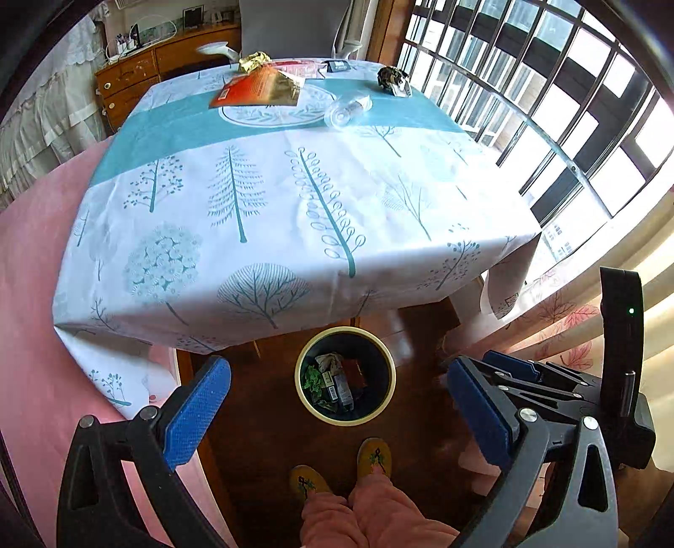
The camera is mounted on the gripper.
### Locate an orange wrapper with one point. Write "NOT_FOUND" for anything that's not in the picture.
(256, 87)

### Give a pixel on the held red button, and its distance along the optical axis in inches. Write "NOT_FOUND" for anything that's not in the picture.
NOT_FOUND

